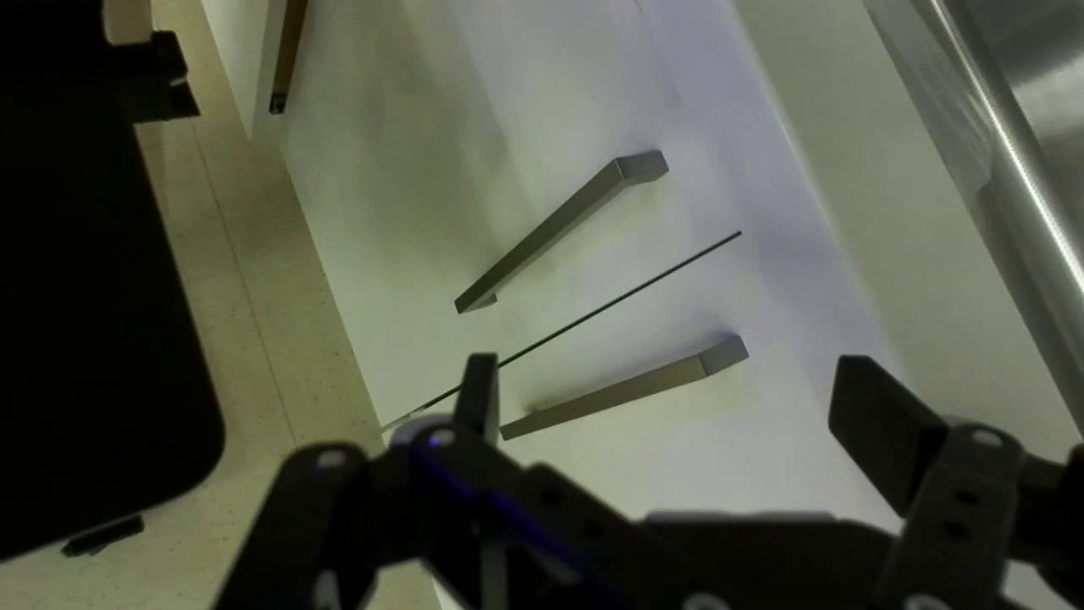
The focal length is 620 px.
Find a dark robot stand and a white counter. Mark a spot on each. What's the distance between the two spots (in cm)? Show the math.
Dark robot stand: pixel (92, 340), depth: about 21.2 cm
White counter: pixel (814, 109), depth: about 25.0 cm
Gap across the image: about 27.8 cm
Depth gap = 25.0 - 21.2 = 3.8 cm
Distance = sqrt(gap across the image^2 + depth gap^2) = sqrt(27.8^2 + 3.8^2) = 28.1 cm
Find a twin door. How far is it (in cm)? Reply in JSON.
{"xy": [398, 236], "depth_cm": 65.6}
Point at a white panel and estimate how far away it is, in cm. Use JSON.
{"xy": [242, 51], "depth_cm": 87.3}
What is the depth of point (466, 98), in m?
0.465
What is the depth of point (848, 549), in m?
0.090
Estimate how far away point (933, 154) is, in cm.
28.6
